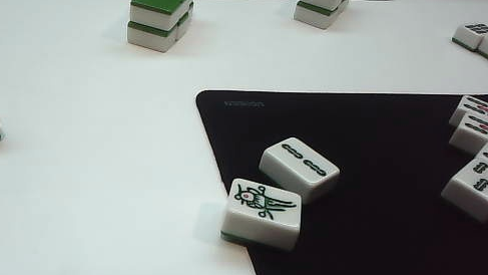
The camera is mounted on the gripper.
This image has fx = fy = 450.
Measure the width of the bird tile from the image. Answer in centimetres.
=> 4.3 centimeters.
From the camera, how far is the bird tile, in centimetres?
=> 26.3 centimeters.
